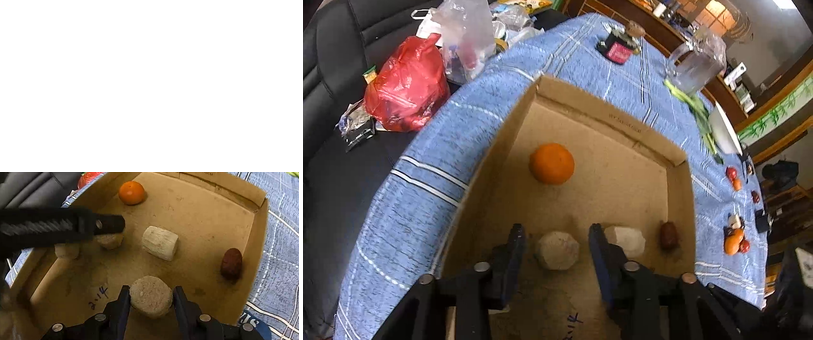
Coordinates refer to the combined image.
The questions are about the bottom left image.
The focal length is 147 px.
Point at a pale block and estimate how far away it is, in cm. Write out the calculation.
Pixel: (160, 242)
Edge pixels: (142, 235), (176, 249)
Apparent size = √((176 − 142)² + (249 − 235)²) = 37 px
True size ≈ 3.3 cm
Depth = focal length × true size / apparent size = 147 × 3.3 / 37 = 13.1 cm
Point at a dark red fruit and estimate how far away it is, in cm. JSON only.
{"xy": [231, 262], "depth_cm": 12.0}
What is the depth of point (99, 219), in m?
0.106
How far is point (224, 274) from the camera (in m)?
0.125
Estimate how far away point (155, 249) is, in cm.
12.9
